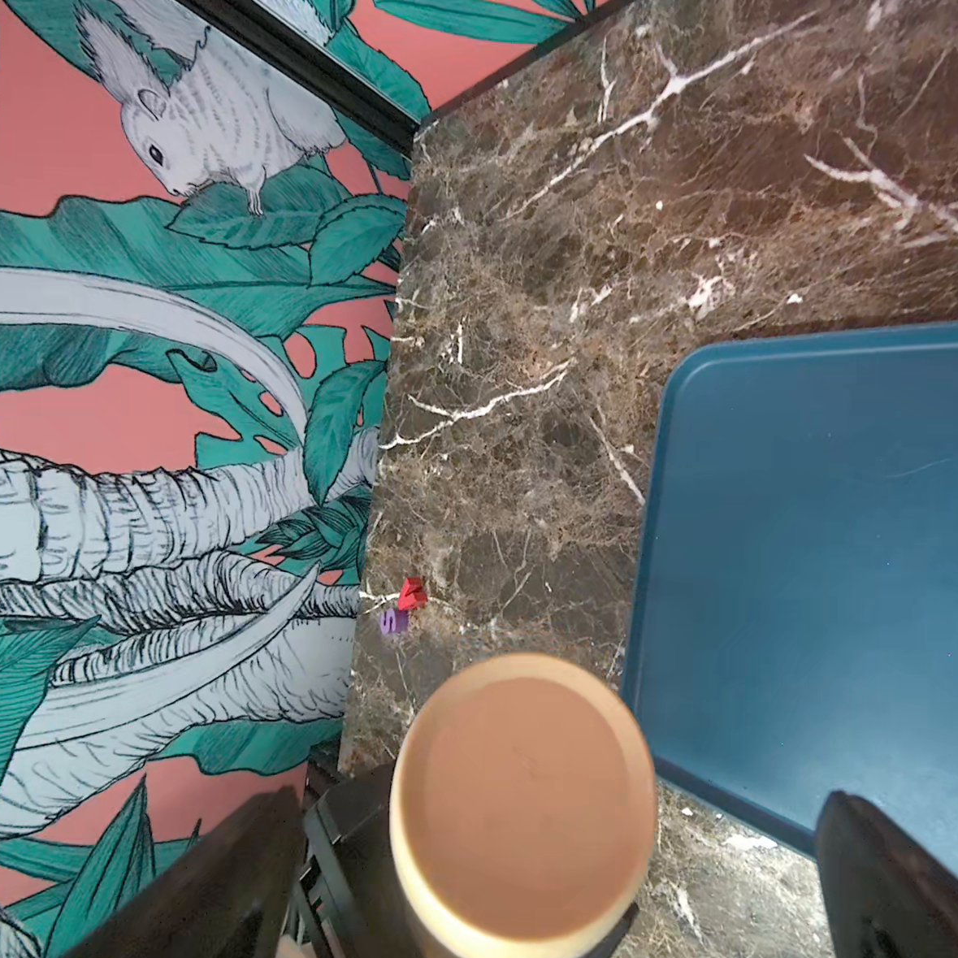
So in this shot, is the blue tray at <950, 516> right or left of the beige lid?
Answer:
right
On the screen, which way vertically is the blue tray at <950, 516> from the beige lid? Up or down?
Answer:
up
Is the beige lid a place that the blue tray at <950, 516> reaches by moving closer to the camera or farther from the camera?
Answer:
closer
